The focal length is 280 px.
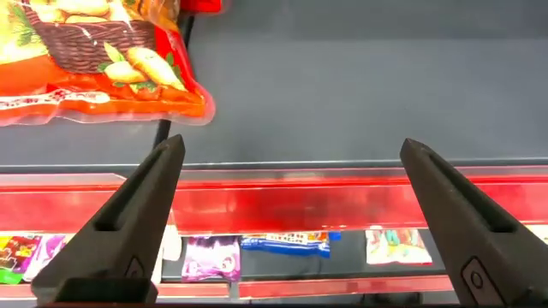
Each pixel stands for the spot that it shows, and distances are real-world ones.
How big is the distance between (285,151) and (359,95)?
0.075 meters

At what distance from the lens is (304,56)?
0.742 feet

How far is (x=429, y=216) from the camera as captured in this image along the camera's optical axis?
104 millimetres

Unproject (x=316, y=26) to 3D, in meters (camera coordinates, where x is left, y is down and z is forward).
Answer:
(-0.038, -0.117, 0.248)

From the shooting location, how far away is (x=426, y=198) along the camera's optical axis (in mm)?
106

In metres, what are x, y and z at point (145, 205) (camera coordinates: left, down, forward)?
(0.040, 0.015, 0.086)

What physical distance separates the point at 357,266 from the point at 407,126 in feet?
1.259

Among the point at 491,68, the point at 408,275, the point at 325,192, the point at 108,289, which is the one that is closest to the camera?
the point at 108,289

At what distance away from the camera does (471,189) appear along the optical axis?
90 millimetres

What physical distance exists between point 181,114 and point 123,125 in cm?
3.9

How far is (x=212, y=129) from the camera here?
18.5 centimetres

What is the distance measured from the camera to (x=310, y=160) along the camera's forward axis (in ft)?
0.570

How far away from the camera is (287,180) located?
0.167 meters

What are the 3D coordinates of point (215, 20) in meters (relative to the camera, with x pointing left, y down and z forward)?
(0.052, -0.123, 0.249)

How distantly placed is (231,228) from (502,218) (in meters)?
0.139

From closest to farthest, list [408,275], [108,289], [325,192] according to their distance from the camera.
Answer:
[108,289] → [325,192] → [408,275]

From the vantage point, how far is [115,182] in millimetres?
164

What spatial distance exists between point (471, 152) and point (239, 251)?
42.4 centimetres

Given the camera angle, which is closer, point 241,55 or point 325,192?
point 325,192

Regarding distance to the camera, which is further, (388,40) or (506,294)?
(388,40)

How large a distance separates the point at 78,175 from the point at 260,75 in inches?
5.40

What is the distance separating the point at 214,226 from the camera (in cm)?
17.8

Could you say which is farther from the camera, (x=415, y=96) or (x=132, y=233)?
(x=415, y=96)
